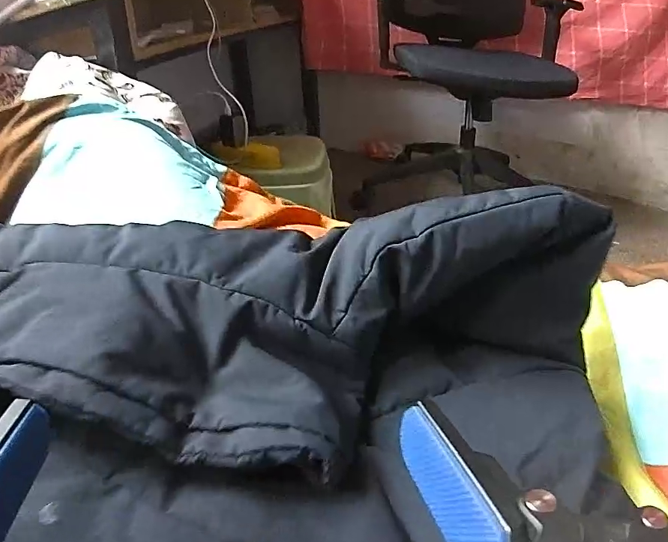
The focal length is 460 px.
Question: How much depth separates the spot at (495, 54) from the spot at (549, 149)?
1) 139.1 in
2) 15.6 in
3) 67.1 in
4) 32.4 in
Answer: 2

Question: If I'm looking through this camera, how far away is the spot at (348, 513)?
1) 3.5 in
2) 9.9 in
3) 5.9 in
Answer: 3

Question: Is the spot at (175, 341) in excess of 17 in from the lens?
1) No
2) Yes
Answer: 1

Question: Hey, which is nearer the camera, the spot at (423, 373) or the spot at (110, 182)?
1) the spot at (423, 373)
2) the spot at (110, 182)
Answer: 1

